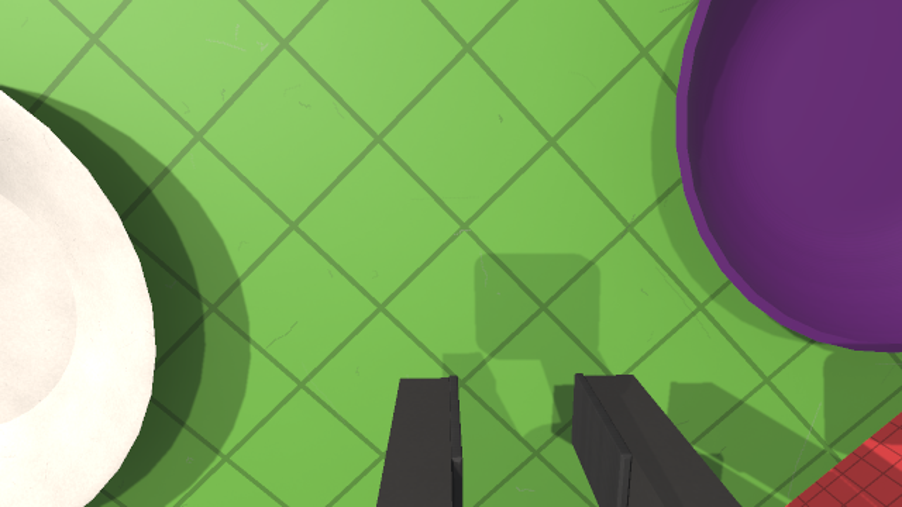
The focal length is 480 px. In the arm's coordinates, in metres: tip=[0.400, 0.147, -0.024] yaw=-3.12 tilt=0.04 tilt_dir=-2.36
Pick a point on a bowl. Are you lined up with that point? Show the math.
Bowl: at (799, 159)
Going straight down, the gripper lands at: (487, 329)
Gap right in the image ≈ 0.102 m
Gap up in the image ≈ 0.057 m
Image right, in the arm's axes = (cos(yaw), sin(yaw)) = (cos(-3.12), sin(-3.12)) = (-1.000, -0.022)
Image up, in the arm's axes = (-sin(yaw), cos(yaw)) = (0.022, -1.000)
Move = gap right × image right + gap up × image up = 0.102 × (-1.000, -0.022) + 0.057 × (0.022, -1.000) = (-0.101, -0.059) m
New position = tip + move = (0.400, 0.147) + (-0.101, -0.059) = (0.299, 0.088) m
Distance to move = √((-0.101)² + (-0.059)²) = 0.117 m
Lined up (within 0.02 m)? 0.117 ≥ 0.02, so no
